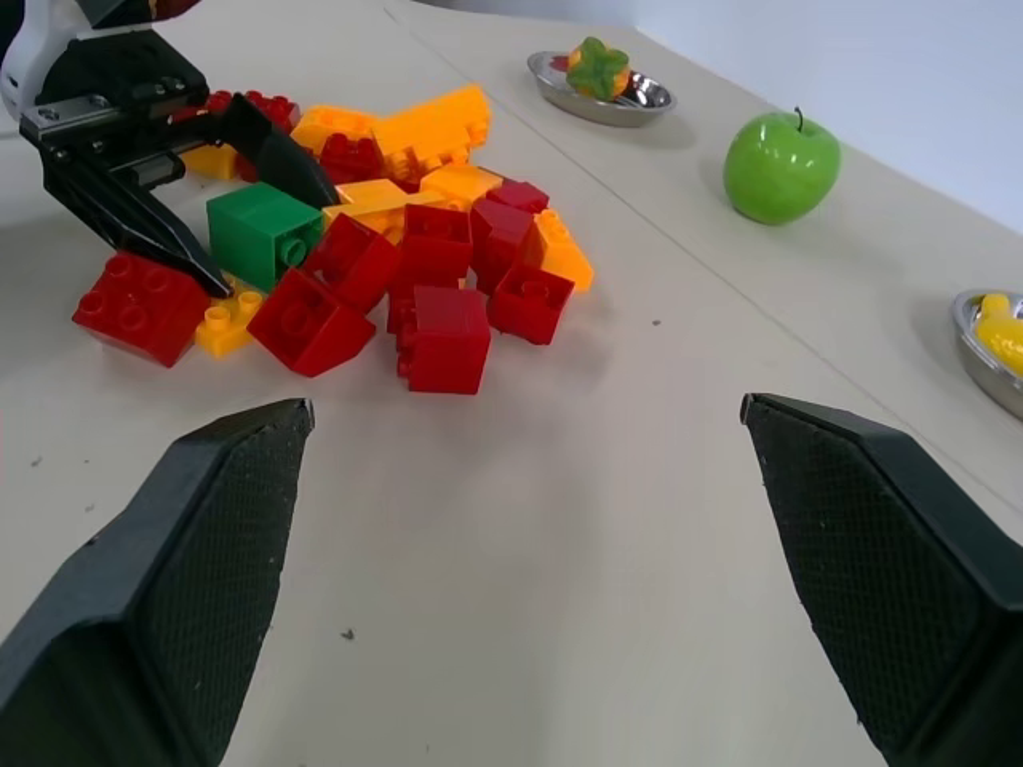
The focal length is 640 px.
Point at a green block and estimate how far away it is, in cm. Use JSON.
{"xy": [264, 234], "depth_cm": 25.2}
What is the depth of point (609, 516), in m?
0.227
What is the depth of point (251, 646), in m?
0.077
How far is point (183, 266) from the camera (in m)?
0.238
